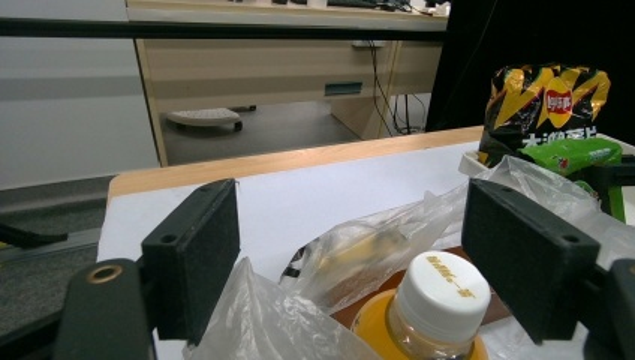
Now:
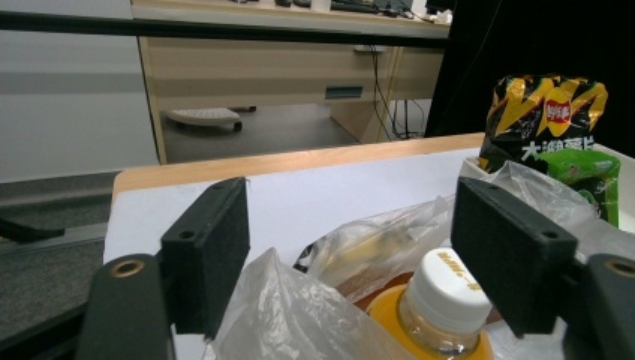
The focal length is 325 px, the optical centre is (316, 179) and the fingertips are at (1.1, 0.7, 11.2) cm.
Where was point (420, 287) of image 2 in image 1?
[407, 294]
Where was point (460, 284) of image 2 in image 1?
[450, 290]
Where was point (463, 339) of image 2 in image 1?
[456, 348]
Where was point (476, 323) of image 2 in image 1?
[470, 331]
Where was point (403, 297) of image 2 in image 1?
[392, 304]
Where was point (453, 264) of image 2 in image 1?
[442, 269]
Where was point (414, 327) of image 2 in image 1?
[403, 336]
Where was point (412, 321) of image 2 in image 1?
[402, 330]
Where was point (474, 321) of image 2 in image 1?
[466, 330]
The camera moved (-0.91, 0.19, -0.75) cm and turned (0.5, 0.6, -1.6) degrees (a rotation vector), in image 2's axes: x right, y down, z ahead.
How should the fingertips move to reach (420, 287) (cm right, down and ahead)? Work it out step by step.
Match in image 1: (407, 294)
Lens distortion: small
Corrected for the turn = (407, 294) rotated by (-0.5, -0.6, 1.6) degrees = (400, 299)
Parallax in x = 400 - 420 = -20 px
Pixels from centre = 400 - 316 = 84 px
Depth = (focal length × move right - pixels from centre × move ahead) / parallax = (325 × (-0.91) - 84 × (-0.75)) / (-20) = (-295.75 - (-63)) / (-20) = -232.75 / (-20) = 11.6 cm
Right of the camera = (x - centre x) × depth / focal length = (420 - 316) × 11.6 / 325 = 3.7 cm
Down from the camera = (y - centre y) × depth / focal length = (287 - 179) × 11.6 / 325 = 3.9 cm
Offset = (right, down, depth) - fingertips = (3.7, 3.9, 11.6) - (1.1, 0.7, 11.2) = (2.6, 3.2, 0.4) cm
Between the fingers? no
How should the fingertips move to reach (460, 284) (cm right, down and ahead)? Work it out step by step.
Match in image 1: (450, 290)
Lens distortion: small
Corrected for the turn = (450, 290) rotated by (-0.5, -0.6, 1.6) degrees = (443, 296)
Parallax in x = 443 - 460 = -17 px
Pixels from centre = 443 - 316 = 127 px
Depth = (focal length × move right - pixels from centre × move ahead) / parallax = (325 × (-0.91) - 127 × (-0.75)) / (-17) = (-295.75 - (-95.25)) / (-17) = -200.5 / (-17) = 11.8 cm
Right of the camera = (x - centre x) × depth / focal length = (460 - 316) × 11.8 / 325 = 5.2 cm
Down from the camera = (y - centre y) × depth / focal length = (284 - 179) × 11.8 / 325 = 3.8 cm
Offset = (right, down, depth) - fingertips = (5.2, 3.8, 11.8) - (1.1, 0.7, 11.2) = (4.1, 3.1, 0.6) cm
Between the fingers? no
